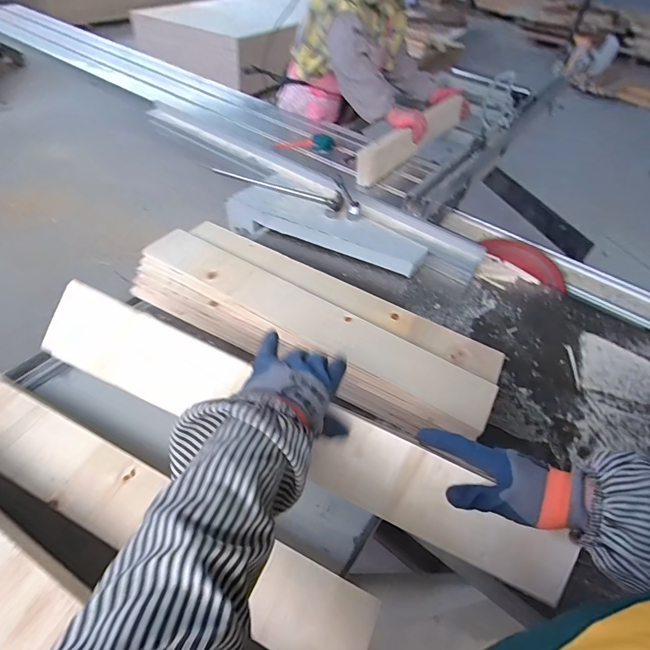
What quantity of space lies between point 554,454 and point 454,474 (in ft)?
0.998

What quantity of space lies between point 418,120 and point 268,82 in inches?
34.97

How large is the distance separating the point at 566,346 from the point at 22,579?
0.895 metres

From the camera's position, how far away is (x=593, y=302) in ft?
3.128

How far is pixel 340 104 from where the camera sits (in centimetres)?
143.3

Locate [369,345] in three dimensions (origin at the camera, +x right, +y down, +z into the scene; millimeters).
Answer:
(72, 33, 621)

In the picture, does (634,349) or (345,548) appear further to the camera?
(634,349)

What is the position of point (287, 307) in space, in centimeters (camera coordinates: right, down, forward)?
(-6.5, -3.1, 66.8)

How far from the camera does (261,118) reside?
55.86 inches

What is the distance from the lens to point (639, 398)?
2.331 ft

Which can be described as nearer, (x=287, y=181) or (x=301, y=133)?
(x=287, y=181)

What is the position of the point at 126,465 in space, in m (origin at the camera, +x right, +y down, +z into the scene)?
(-0.266, 0.188, 0.514)

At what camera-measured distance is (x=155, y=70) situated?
1.577 m

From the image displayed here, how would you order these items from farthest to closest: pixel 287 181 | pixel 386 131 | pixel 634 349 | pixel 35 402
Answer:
pixel 386 131, pixel 287 181, pixel 634 349, pixel 35 402

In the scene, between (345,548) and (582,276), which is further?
(582,276)

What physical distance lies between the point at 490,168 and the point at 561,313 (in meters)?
1.427

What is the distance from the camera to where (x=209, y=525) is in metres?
0.248

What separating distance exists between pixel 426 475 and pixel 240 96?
5.050ft

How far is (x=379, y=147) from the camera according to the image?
1.109 meters

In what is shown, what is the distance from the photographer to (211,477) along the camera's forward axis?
0.277 m

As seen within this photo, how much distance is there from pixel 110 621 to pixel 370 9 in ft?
5.177

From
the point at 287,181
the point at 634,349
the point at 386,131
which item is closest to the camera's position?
the point at 634,349

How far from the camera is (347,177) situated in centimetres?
115.6
